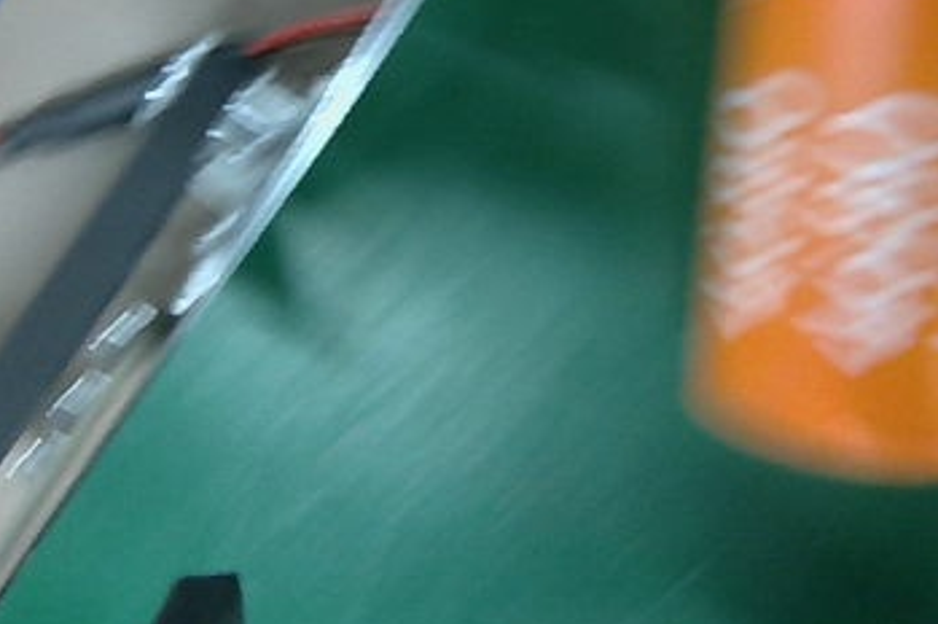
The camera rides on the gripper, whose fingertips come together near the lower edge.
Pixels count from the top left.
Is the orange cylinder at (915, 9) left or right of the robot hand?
Hmm, right.
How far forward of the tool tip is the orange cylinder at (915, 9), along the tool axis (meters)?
0.025 m from the fingertips.
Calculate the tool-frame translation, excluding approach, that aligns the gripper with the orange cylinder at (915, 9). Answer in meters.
It's 0.044 m right and 0.075 m up.
